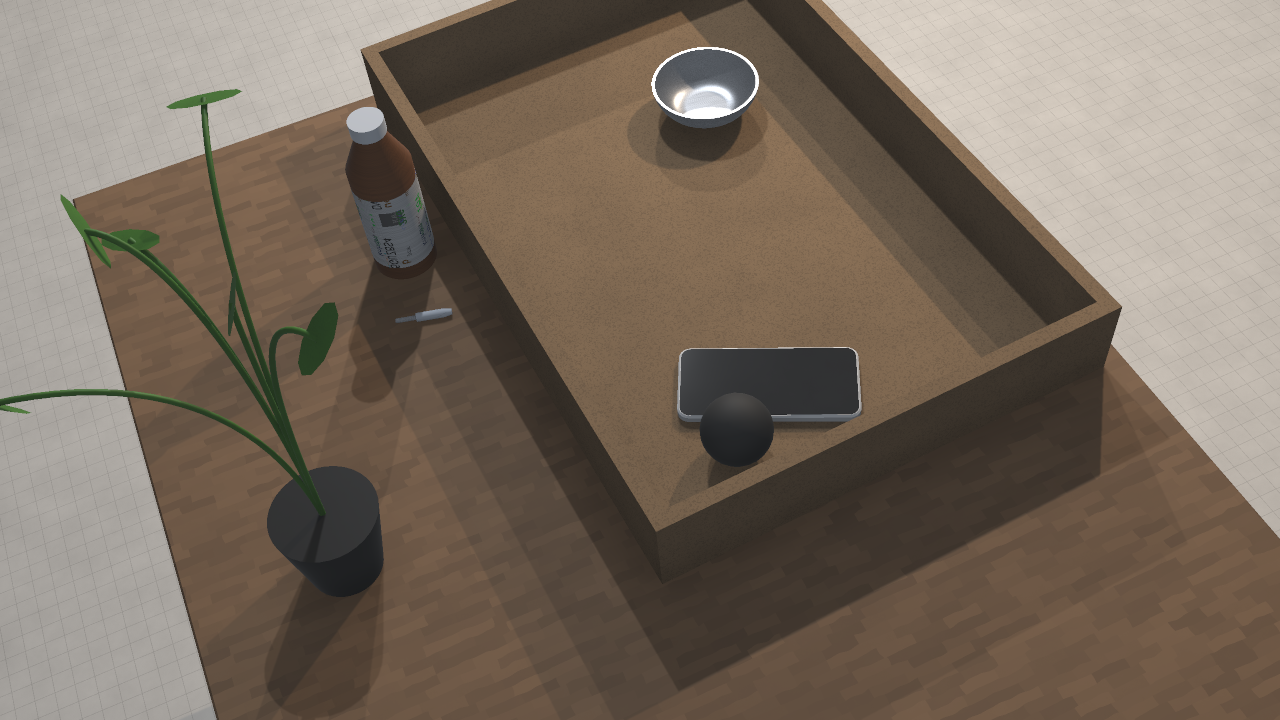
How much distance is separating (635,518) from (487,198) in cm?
39.6

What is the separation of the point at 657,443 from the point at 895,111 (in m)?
0.380

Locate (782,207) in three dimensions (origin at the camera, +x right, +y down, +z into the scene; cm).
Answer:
(12.7, -13.6, 126.4)

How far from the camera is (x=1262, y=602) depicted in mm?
1002

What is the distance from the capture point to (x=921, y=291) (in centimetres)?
119.4

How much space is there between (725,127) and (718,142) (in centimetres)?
2.1

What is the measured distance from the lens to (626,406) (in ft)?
3.749

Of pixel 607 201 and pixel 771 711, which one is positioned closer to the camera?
pixel 771 711

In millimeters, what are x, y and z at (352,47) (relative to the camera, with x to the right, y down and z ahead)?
(-518, -563, 2555)

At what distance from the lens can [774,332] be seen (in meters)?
1.178

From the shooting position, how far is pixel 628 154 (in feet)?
4.329

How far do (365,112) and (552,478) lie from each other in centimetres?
33.1

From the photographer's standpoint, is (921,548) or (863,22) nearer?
(921,548)

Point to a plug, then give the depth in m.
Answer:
(426,315), 1.212 m

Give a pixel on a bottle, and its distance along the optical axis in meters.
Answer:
[388, 197], 1.169 meters

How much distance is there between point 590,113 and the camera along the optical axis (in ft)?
4.454

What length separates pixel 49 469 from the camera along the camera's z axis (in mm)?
2027

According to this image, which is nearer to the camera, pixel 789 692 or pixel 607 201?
pixel 789 692

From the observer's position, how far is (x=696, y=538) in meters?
1.020
